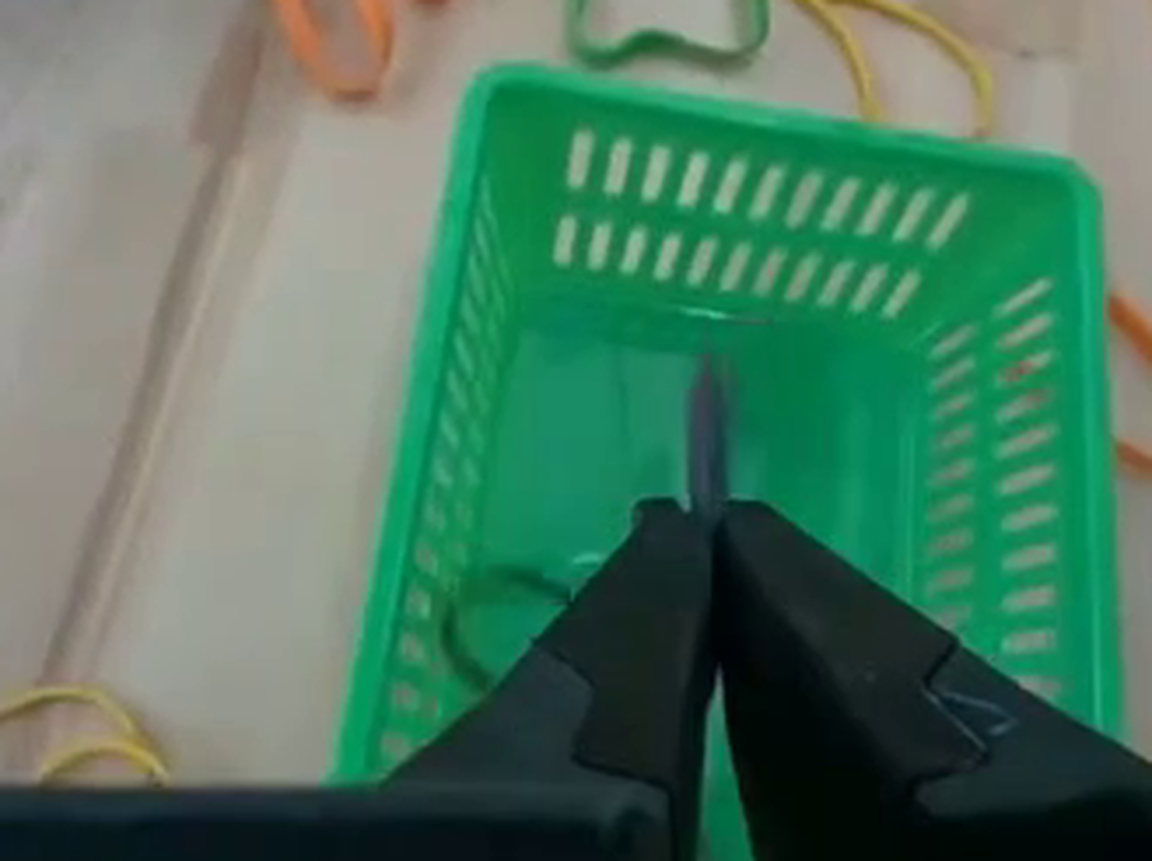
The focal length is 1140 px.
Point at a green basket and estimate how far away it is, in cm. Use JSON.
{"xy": [866, 257], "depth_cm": 22.2}
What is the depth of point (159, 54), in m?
0.250
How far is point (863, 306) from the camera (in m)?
0.234
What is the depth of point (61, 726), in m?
0.201
